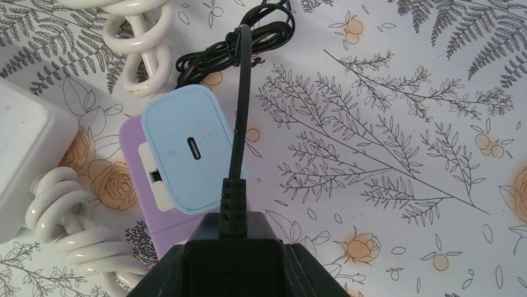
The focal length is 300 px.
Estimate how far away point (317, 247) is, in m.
0.170
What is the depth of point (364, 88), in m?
0.182
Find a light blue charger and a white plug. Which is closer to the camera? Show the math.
Light blue charger: at (189, 136), depth ≈ 10.1 cm
White plug: at (5, 132), depth ≈ 14.1 cm
Compare the depths: 10.1 < 14.1
Closer to the camera: light blue charger
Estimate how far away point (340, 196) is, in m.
0.174
